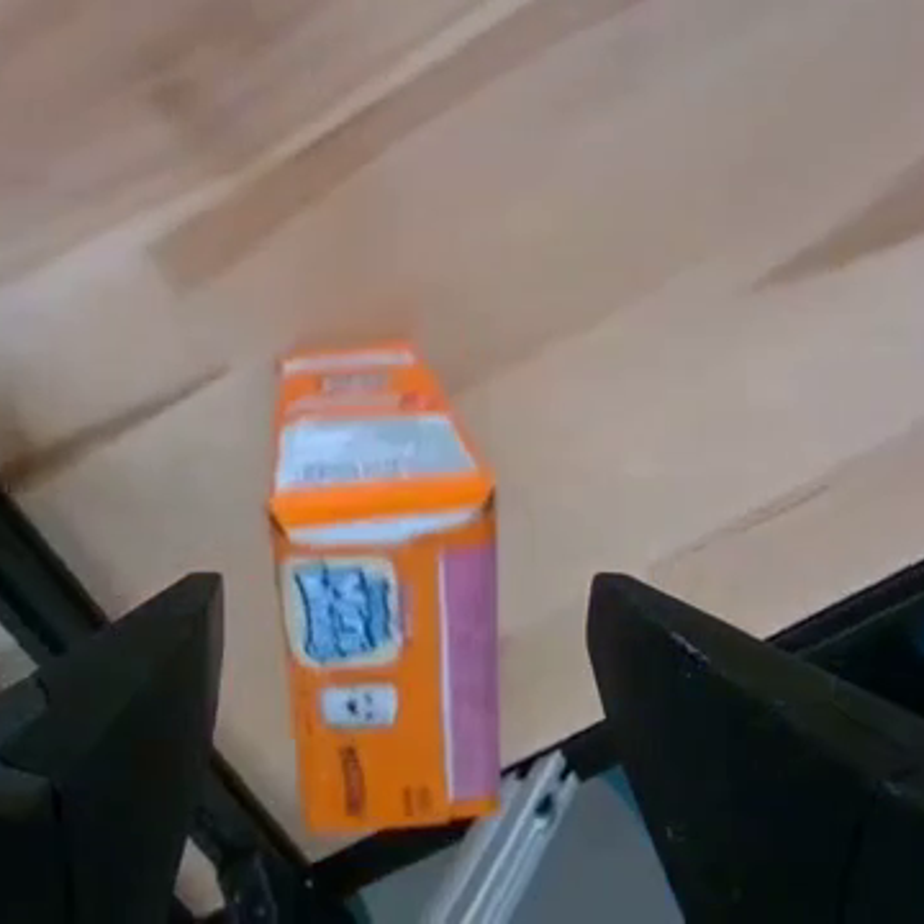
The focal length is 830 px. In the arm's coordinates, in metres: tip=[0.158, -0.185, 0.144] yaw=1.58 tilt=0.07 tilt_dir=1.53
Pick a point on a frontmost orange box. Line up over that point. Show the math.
Frontmost orange box: pixel (383, 491)
Going straight down, the gripper lands at: (378, 481)
Gap right in the picture ~ 0.001 m
Gap up in the picture ~ -0.001 m
Picture right, in the arm's axes = (cos(yaw), sin(yaw)) = (cos(1.58), sin(1.58)) = (-0.009, 1.000)
Picture up, in the arm's axes = (-sin(yaw), cos(yaw)) = (-1.000, -0.009)
Move = gap right * picture right + gap up * picture up = 0.001 * (-0.009, 1.000) + (-0.001) * (-1.000, -0.009) = (0.001, 0.001) m
New position = tip + move = (0.158, -0.185) + (0.001, 0.001) = (0.159, -0.184) m
Distance to move = sqrt(0.001**2 + 0.001**2) = 0.001 m
Lined up before moving (within 0.02 m)? 0.001 < 0.02, so yes
